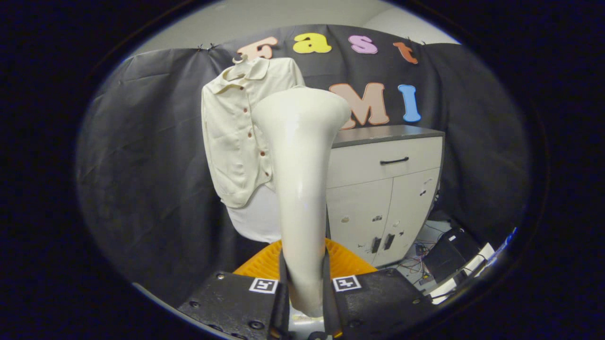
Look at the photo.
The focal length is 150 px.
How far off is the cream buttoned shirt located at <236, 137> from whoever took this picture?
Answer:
The camera is separated from the cream buttoned shirt located at <236, 137> by 47.2 cm.
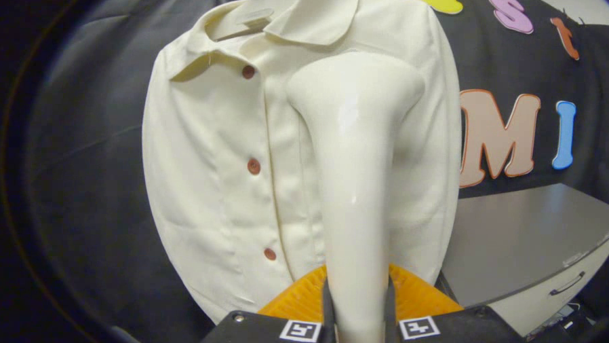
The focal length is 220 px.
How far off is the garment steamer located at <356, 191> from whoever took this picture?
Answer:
The camera is separated from the garment steamer located at <356, 191> by 9.9 cm.
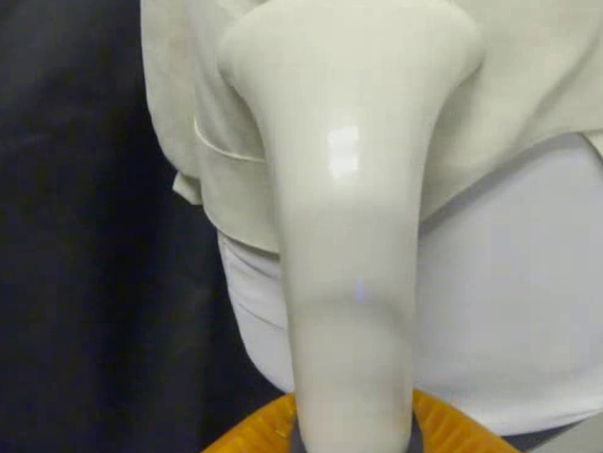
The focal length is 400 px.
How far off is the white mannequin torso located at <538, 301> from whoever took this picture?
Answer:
The camera is separated from the white mannequin torso located at <538, 301> by 20.7 cm.
